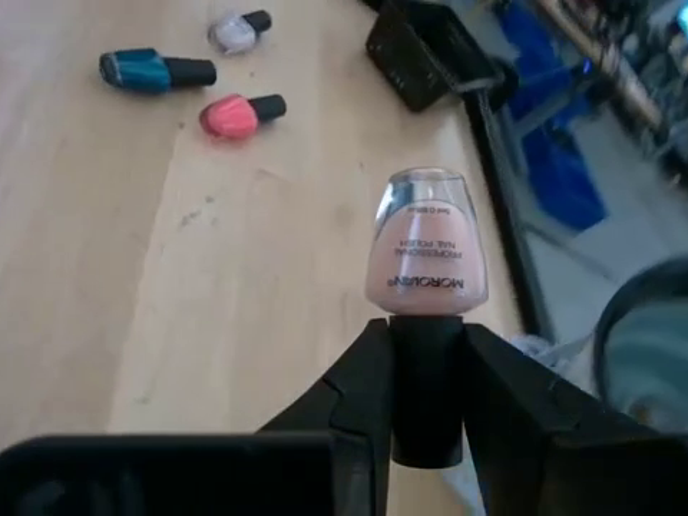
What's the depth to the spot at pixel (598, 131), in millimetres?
4511

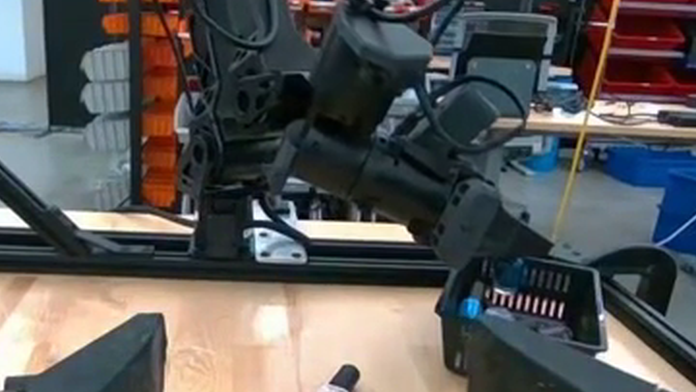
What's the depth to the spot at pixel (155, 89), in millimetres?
2429

